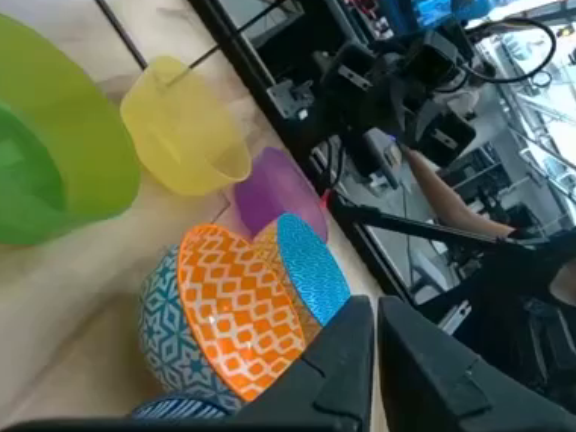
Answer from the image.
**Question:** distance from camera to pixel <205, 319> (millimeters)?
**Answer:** around 268 mm

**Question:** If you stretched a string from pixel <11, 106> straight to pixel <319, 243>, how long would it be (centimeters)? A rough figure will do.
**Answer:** around 26 cm

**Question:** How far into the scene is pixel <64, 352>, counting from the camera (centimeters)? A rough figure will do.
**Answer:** around 24 cm

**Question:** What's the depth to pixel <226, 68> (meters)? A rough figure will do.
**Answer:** around 0.70 m

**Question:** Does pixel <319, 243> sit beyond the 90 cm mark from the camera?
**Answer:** no

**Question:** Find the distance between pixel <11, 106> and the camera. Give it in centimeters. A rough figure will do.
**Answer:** around 28 cm

